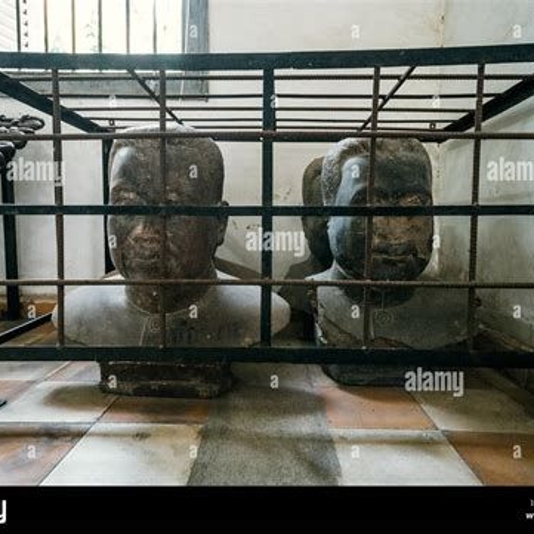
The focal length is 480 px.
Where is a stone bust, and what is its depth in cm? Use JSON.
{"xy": [167, 262], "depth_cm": 94.9}
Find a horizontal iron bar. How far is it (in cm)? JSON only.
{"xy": [281, 58], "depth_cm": 81.1}
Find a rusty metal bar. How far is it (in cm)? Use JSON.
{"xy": [281, 133], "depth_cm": 80.3}
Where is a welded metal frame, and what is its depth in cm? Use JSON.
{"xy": [269, 133], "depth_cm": 80.2}
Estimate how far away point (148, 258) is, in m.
0.930
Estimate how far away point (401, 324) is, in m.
1.056
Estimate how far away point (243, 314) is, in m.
1.013
